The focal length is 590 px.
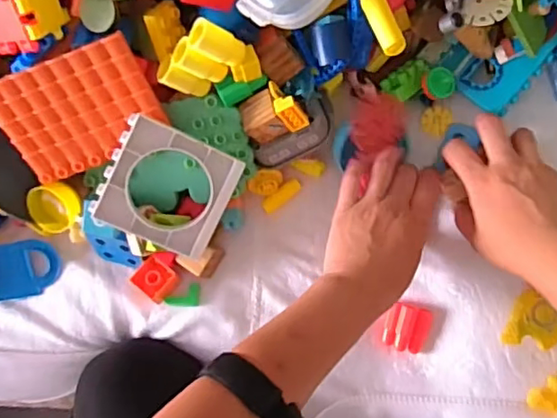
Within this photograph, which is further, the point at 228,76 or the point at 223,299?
the point at 223,299

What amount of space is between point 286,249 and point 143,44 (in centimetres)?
21.7

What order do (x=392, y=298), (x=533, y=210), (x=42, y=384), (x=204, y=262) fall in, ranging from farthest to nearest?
(x=42, y=384), (x=204, y=262), (x=392, y=298), (x=533, y=210)

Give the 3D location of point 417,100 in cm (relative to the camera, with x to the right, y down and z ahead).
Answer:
(13.3, -10.4, 55.4)

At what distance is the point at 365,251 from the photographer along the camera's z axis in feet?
1.52

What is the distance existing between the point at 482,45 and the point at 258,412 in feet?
1.17

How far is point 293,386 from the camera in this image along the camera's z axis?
39.5cm

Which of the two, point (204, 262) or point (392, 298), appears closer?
point (392, 298)

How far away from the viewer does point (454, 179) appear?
512mm

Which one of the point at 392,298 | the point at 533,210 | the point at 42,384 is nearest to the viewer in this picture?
the point at 533,210

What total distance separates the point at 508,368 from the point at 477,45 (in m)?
0.28

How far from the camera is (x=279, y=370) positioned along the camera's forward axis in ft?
1.28

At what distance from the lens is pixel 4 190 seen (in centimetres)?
54.4

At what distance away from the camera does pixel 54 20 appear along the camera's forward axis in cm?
46.1

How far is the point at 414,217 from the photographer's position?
484 mm

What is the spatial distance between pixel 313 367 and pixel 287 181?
0.626ft

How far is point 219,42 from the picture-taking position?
44.4 centimetres

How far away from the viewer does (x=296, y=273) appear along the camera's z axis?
1.777ft

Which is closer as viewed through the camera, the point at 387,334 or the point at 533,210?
the point at 533,210

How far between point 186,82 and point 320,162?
142 mm

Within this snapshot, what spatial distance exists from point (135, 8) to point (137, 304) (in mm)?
264

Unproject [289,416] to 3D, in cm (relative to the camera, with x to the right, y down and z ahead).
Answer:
(0.8, 13.9, 39.1)

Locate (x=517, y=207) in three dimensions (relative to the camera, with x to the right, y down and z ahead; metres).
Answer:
(0.183, -0.001, 0.438)
